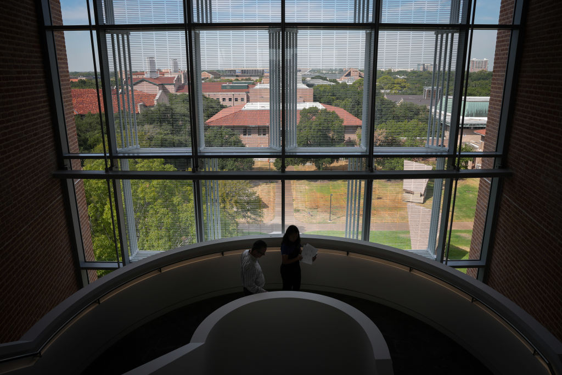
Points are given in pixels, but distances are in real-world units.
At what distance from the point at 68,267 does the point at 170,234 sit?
6.06 ft

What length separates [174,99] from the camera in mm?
6312

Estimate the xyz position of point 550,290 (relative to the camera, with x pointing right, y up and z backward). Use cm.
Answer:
(363, -139, -525)

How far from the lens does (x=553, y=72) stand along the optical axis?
5.28 metres

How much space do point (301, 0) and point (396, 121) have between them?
243cm

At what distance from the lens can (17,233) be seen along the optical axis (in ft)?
17.6

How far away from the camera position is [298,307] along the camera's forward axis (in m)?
4.30

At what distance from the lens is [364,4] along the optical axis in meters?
6.03

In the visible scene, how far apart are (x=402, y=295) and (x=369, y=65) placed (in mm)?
3567

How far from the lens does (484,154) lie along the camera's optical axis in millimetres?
6539

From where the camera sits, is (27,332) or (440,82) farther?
(440,82)

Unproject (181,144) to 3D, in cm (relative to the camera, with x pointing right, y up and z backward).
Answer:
(-167, 73, -656)

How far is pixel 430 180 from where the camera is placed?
6742 mm

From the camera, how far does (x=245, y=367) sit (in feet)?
14.4

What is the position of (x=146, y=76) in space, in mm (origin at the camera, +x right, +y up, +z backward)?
(-2173, 1797, -6281)

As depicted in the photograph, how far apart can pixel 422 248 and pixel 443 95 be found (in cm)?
267

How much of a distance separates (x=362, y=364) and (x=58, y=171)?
554cm

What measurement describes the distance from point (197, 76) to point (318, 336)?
170 inches

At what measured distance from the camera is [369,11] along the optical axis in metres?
6.05

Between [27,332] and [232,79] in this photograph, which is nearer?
[27,332]

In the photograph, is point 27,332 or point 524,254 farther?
point 524,254
